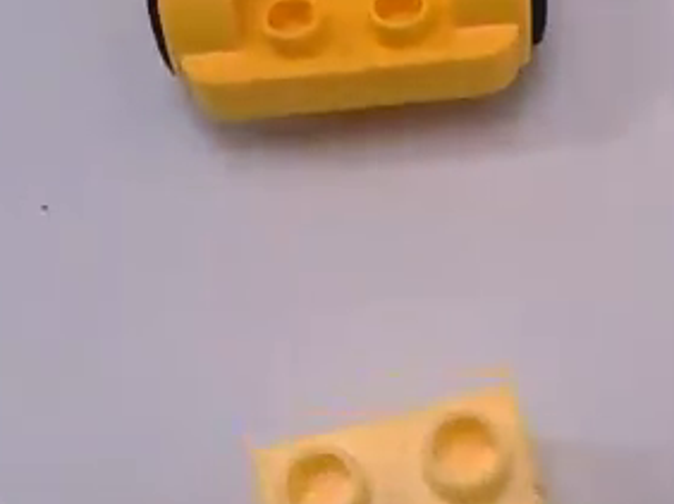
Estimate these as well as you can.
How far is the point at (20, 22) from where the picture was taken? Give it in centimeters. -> 18.1 cm, roughly.
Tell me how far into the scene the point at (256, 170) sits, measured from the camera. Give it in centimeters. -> Roughly 15.6 cm.
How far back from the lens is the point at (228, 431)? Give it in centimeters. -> Estimated at 13.5 cm.
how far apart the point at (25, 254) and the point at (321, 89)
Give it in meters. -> ~0.054 m
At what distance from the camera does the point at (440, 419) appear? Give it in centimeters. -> It's 10.9 cm away.
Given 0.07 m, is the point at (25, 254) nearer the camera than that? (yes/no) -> no
